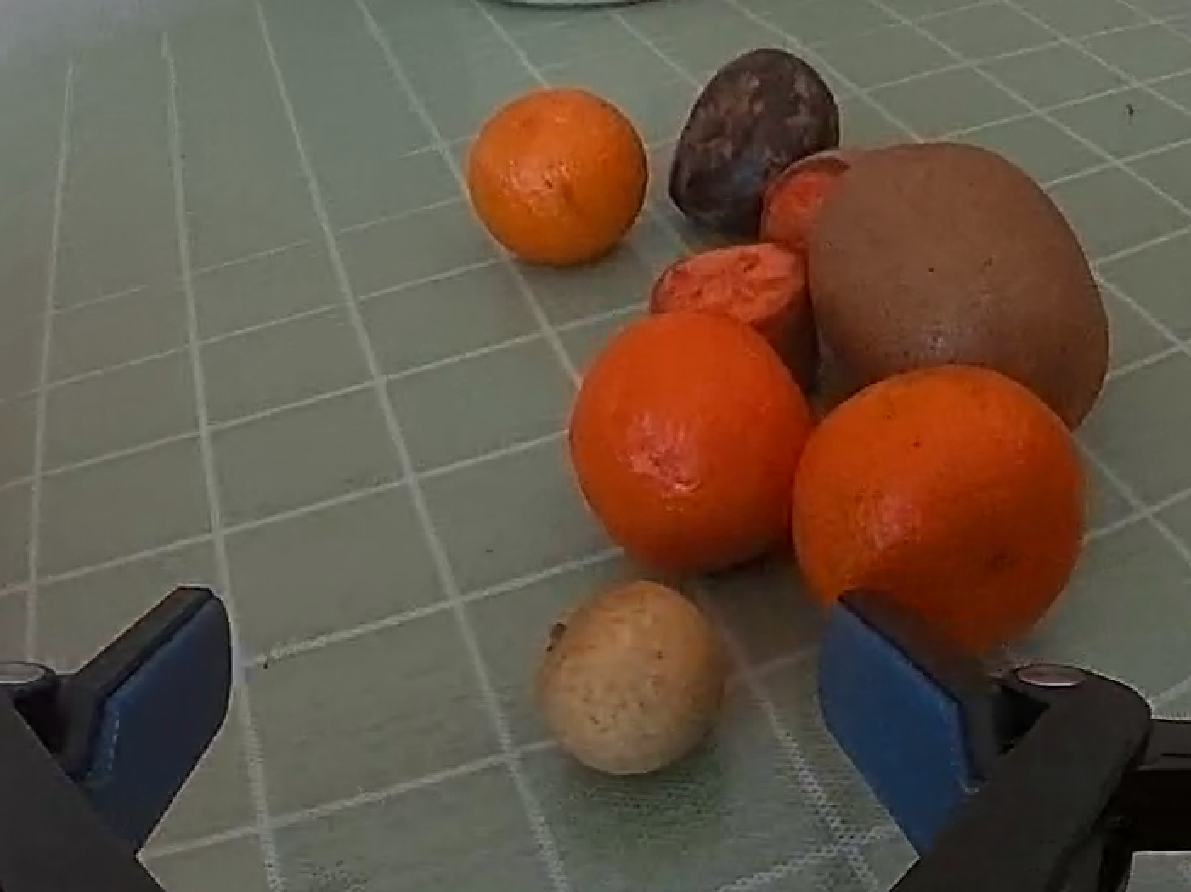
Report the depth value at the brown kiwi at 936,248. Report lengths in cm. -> 19.6 centimeters.
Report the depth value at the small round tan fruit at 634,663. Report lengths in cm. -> 15.9 centimeters.
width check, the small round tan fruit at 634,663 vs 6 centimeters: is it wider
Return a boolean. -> False
